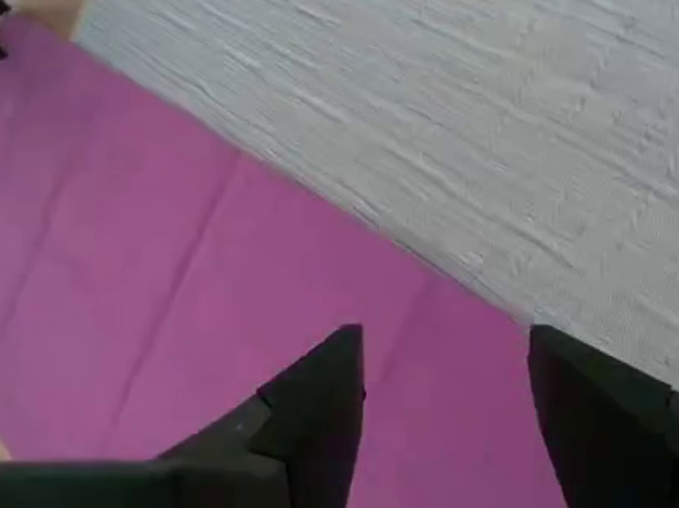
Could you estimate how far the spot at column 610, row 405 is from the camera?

About 6.9 centimetres from the camera.

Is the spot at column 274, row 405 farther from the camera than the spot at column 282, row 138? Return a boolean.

false

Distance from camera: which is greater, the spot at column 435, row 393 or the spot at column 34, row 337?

The spot at column 34, row 337 lies farther out.

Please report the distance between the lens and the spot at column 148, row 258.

It's 28.7 centimetres away.

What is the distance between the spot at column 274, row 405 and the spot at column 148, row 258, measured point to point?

Roughly 23.5 centimetres.

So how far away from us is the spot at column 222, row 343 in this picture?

25.2 centimetres or so.

